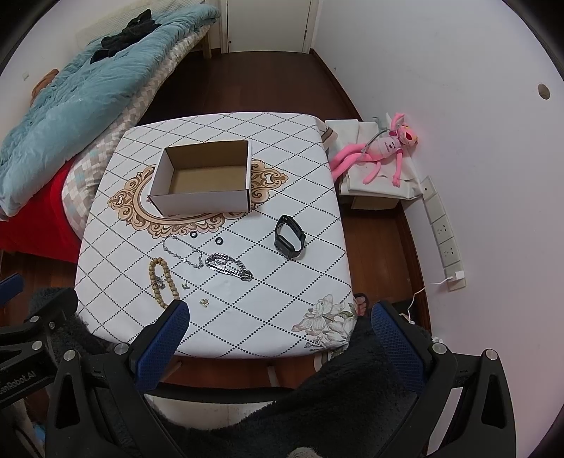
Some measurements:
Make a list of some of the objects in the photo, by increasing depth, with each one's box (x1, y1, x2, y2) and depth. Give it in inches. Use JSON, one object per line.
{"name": "wooden bead bracelet", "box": [149, 257, 180, 309], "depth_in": 13.4}
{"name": "black smart watch", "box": [275, 215, 306, 259], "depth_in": 13.6}
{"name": "silver chain bracelet", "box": [205, 253, 254, 281], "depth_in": 13.9}
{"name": "white cardboard box", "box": [148, 140, 252, 217], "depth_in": 16.4}
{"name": "white power strip", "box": [421, 176, 466, 291], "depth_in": 23.5}
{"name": "pink plush toy", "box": [330, 113, 418, 187], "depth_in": 26.9}

